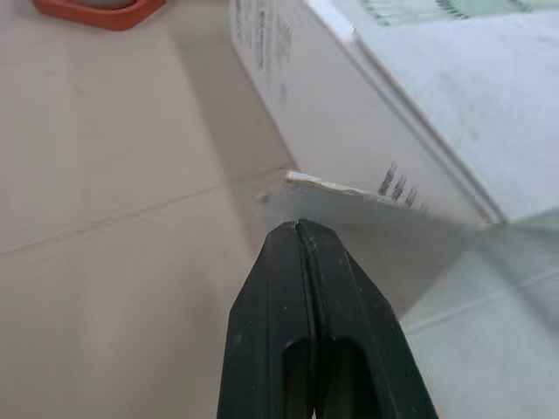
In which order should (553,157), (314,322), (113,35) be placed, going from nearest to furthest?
(314,322)
(553,157)
(113,35)

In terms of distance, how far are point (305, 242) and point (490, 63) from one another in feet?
0.30

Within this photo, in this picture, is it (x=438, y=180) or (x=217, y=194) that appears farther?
(x=217, y=194)

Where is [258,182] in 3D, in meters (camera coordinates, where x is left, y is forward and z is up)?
(0.012, 0.192, 0.015)

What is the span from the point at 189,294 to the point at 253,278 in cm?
8.7

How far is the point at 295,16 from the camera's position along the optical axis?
0.487 ft

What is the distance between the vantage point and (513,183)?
0.08 metres

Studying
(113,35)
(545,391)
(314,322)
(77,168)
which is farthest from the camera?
(113,35)

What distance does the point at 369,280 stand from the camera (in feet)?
0.23

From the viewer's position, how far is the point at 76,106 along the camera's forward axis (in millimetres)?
221

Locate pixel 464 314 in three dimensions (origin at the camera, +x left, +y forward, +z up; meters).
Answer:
(-0.082, 0.151, -0.047)

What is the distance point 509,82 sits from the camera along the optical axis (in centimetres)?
10.7

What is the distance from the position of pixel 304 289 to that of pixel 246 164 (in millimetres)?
142

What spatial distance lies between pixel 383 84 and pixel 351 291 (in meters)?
0.07

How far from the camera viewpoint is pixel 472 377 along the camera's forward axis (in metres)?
0.14

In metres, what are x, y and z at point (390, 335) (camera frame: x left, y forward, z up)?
(-0.019, 0.059, -0.022)

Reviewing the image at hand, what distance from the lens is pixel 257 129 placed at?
0.710ft

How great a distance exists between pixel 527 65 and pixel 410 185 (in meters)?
0.06

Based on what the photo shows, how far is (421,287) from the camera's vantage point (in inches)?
4.12

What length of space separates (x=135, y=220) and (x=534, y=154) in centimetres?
16.3

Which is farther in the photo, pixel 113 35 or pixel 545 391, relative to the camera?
pixel 113 35

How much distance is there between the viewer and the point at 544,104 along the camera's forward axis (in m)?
0.10

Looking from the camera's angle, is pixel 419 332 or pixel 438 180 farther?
pixel 419 332
